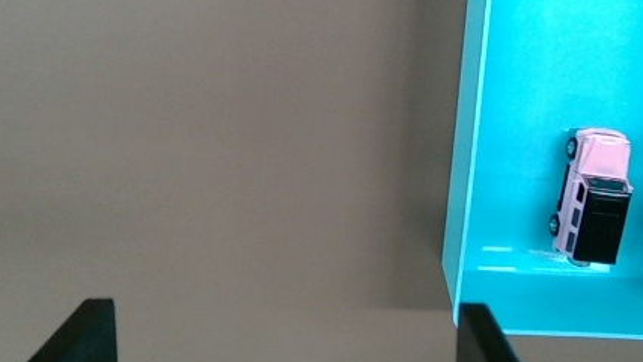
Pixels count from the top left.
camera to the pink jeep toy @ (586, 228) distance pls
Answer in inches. From where the picture was taken, the pink jeep toy @ (586, 228) is about 21.1 in away.
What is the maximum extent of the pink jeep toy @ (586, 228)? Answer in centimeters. Tip to tip, the pink jeep toy @ (586, 228) measures about 12.8 cm.
